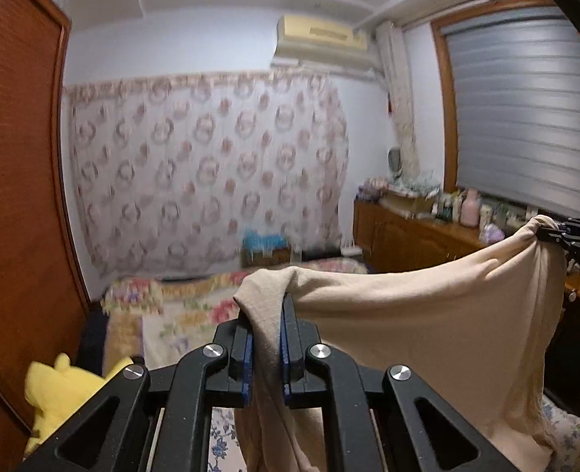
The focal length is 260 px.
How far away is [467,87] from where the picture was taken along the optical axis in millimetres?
1347

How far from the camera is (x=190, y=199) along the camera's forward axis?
1.76 meters

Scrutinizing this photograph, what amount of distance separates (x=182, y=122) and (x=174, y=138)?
125mm

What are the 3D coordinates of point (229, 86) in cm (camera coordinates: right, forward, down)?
(-41.4, 162.7, -108.6)

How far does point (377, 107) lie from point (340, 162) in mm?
680

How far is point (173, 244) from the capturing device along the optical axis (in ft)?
5.87

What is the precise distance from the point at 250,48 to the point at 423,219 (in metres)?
1.76

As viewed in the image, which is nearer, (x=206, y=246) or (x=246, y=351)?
(x=246, y=351)

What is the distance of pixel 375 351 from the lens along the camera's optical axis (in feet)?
0.48

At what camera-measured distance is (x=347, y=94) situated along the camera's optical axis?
76.96 inches

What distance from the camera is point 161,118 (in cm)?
152.0

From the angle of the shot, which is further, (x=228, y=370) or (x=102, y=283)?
(x=102, y=283)

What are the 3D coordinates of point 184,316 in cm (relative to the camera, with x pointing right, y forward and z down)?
(-42.8, 97.1, 33.4)

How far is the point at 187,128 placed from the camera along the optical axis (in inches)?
63.50

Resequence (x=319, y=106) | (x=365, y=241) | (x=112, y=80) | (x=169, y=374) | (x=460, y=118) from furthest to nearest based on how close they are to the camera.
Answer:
(x=365, y=241)
(x=319, y=106)
(x=460, y=118)
(x=112, y=80)
(x=169, y=374)

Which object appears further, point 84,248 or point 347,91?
point 347,91

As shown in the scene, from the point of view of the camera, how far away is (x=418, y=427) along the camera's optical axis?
1.81 inches

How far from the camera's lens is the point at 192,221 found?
180.2 centimetres

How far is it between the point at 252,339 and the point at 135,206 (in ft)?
6.19

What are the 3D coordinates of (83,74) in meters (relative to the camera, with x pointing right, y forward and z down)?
(-1.503, 1.193, -1.229)

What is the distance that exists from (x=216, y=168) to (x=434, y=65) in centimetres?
191.9

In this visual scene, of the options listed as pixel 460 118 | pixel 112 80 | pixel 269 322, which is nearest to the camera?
pixel 269 322

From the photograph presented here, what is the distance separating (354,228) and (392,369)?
2279 millimetres
